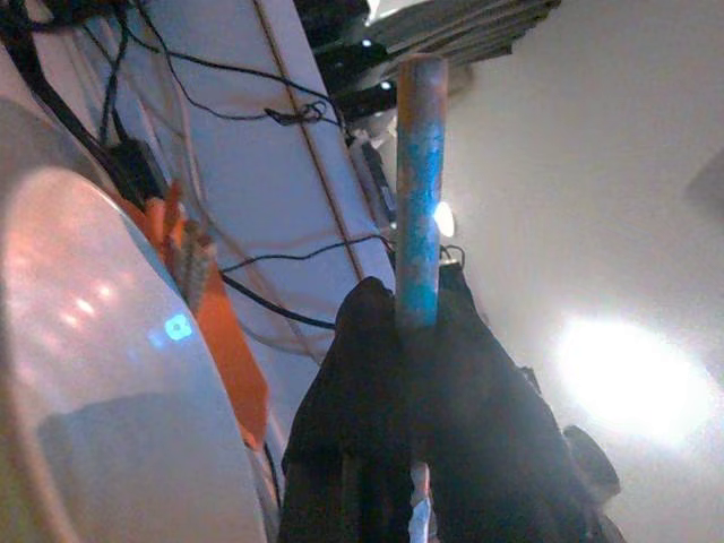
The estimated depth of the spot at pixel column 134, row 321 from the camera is 0.18 metres.
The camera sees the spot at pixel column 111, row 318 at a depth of 0.16 metres.
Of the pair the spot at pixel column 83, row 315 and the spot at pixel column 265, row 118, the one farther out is the spot at pixel column 265, row 118.
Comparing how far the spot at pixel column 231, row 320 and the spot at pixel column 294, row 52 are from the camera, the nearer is the spot at pixel column 231, row 320.
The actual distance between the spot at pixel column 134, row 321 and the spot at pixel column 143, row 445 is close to 0.05 metres.
